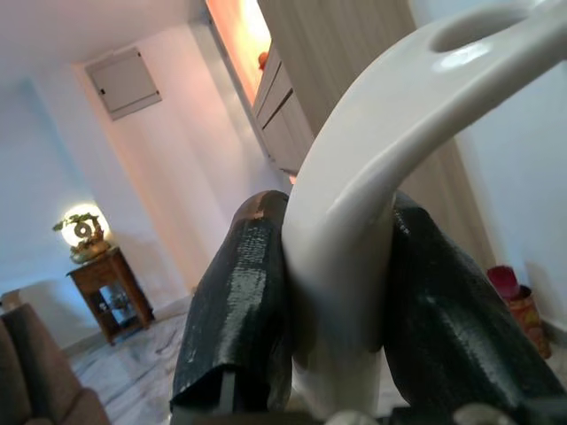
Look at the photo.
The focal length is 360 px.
What depth would a depth sensor at the camera report for point (551, 141)?
81.0 centimetres

what depth is point (358, 396) at
7.9 centimetres

Along the viewing direction, how far away is point (431, 27)?
6.8 centimetres

Which is farther away in this picture, point (390, 231) or point (372, 402)?
point (372, 402)

Guess how far point (324, 329) is from the lens.
6.7 centimetres

Estimate the distance from the camera to point (322, 275).
6.1 centimetres

